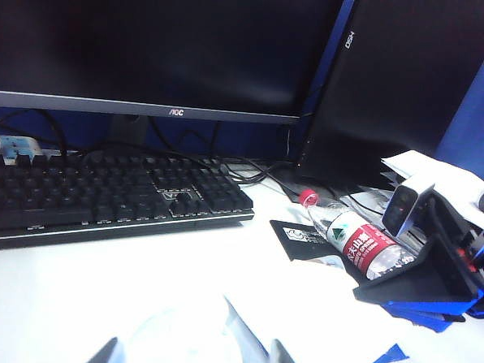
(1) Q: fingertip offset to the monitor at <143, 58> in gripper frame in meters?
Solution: 0.103 metres left, 0.007 metres up and 0.414 metres forward
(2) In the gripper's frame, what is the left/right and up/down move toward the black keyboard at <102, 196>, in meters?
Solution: 0.151 metres left and 0.140 metres down
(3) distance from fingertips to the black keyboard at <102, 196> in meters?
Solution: 0.389 metres
